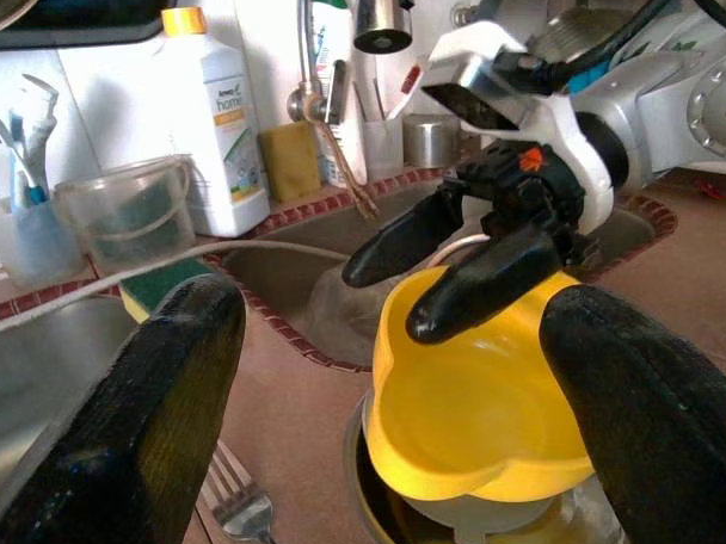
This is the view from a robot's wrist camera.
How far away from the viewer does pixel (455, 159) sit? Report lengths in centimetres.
around 70.5 centimetres

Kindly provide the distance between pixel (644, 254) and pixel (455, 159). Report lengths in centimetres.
around 34.8 centimetres

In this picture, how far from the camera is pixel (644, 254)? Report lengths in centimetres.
around 40.9 centimetres

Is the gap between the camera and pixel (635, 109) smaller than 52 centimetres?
yes

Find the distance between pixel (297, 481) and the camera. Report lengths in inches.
around 9.3 inches

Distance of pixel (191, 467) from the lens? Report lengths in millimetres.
around 73 millimetres

